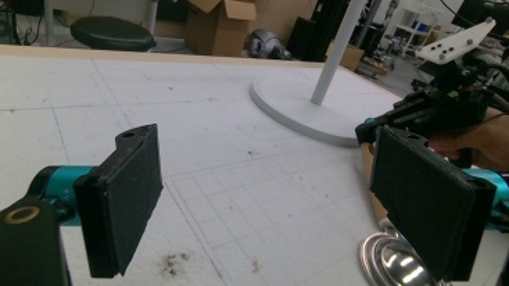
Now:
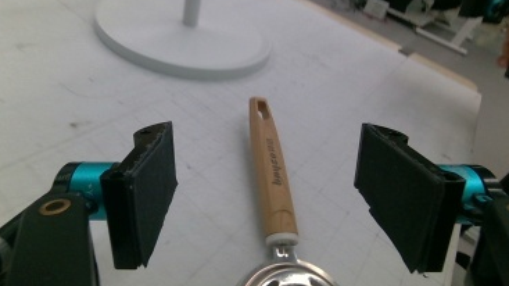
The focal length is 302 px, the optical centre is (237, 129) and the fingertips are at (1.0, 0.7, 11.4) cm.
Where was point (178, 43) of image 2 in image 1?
[309, 114]
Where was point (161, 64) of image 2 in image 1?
[301, 126]
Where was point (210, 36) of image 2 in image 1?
[330, 113]
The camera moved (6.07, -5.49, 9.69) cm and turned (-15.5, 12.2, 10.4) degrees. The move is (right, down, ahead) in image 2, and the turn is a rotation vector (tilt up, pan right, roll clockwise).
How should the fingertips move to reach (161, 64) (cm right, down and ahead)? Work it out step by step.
Match in image 1: (301, 126)
Lens distortion: small
Corrected for the turn = (301, 126) rotated by (15.5, -12.2, -10.4) degrees = (228, 37)
Parallax in x = 228 - 161 = 67 px
Pixels from centre = 228 - 237 = -9 px
Depth = (focal length * move right - pixels from centre * move ahead) / parallax = (302 * 6.07 - (-9) * 9.69) / 67 = (1833.14 - (-87.21)) / 67 = 1920.35 / 67 = 28.7 cm
Right of the camera = (x - centre x) * depth / focal length = (161 - 237) * 28.7 / 302 = -7.2 cm
Down from the camera = (y - centre y) * depth / focal length = (64 - 129) * 28.7 / 302 = -6.2 cm
From the fingertips = (right, down, depth) - fingertips = (-7.2, -6.2, 28.7) - (1.0, 0.7, 11.4) = (-8.2, -6.9, 17.3) cm
Between the fingers? no
